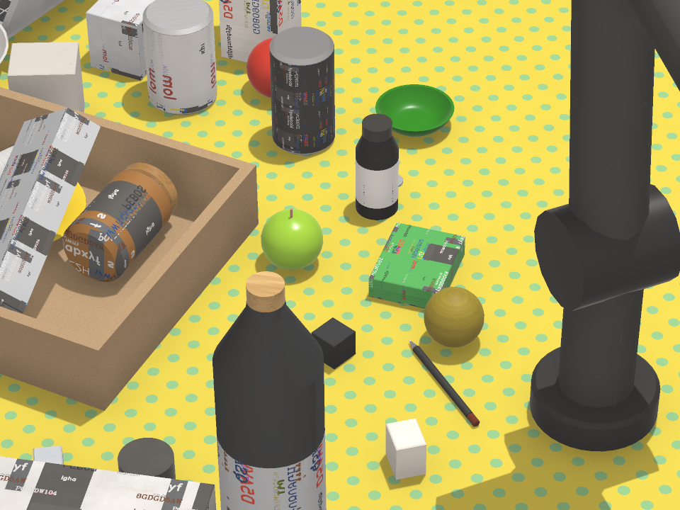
Question: Tell me if the can at pixel (180, 55) is beyond 1 m from the camera. (yes/no)
Answer: Yes.

Question: Tell me if the pen at pixel (445, 384) is beyond 3 m from the camera. (yes/no)
Answer: No.

Question: Tell me if the jar at pixel (120, 222) is beyond 3 m from the camera. (yes/no)
Answer: No.

Question: Tell me if the spot at pixel (448, 248) is beyond 1 m from the camera. (yes/no)
Answer: Yes.

